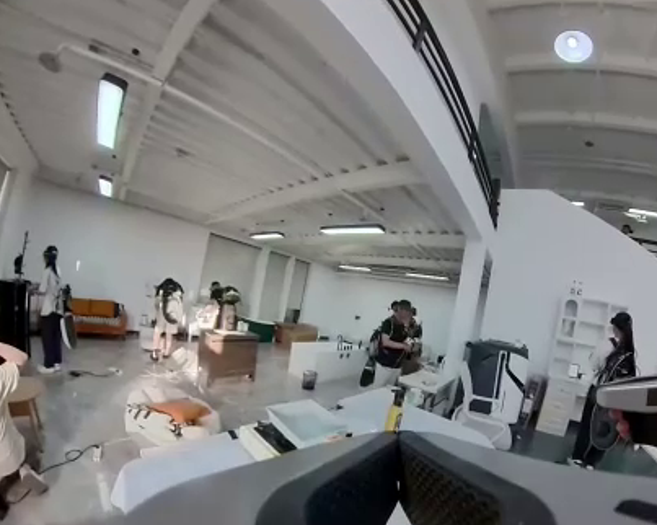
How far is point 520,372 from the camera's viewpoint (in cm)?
185.3

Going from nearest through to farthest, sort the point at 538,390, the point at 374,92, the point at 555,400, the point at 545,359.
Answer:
the point at 374,92 < the point at 555,400 < the point at 538,390 < the point at 545,359

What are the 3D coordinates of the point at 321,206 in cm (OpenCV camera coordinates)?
(-11.6, -89.1, 402.3)

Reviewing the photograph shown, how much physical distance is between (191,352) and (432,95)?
199.22 inches

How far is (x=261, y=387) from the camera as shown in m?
3.492

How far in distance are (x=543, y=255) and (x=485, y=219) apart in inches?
52.27

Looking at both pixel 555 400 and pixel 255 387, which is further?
pixel 255 387

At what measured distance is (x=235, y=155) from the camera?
294.6 centimetres

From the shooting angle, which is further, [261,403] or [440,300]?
[440,300]

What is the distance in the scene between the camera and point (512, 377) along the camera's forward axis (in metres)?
1.859

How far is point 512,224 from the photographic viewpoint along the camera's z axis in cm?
337.1

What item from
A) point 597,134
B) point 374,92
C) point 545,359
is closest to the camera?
point 374,92

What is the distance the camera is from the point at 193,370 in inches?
144.09

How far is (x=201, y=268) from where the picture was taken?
5682mm

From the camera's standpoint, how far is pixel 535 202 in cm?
320.4

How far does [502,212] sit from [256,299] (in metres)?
5.534

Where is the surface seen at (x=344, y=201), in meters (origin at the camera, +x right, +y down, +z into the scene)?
(0.216, -0.887, 3.625)

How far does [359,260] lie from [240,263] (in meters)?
2.820

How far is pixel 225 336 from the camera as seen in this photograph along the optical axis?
3.447 metres

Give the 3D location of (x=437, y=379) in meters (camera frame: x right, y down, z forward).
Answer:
(1.260, 1.378, 2.490)

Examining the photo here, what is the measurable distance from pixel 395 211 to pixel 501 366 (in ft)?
8.131

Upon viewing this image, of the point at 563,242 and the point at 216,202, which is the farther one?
the point at 216,202

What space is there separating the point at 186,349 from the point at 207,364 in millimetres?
1660
